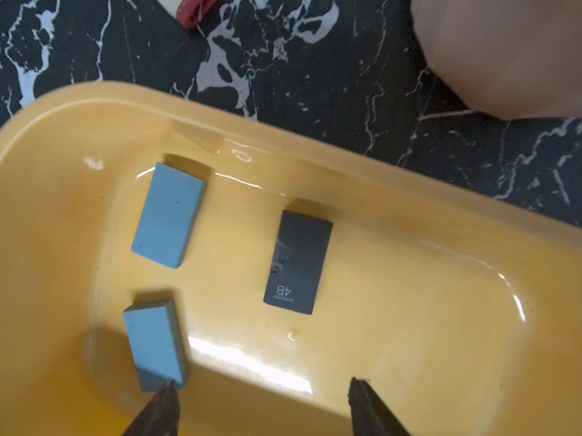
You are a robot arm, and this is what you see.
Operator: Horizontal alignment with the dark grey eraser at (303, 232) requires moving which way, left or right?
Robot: right
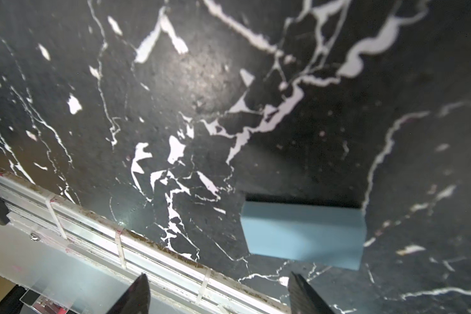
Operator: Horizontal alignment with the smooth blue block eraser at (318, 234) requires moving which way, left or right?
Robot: right
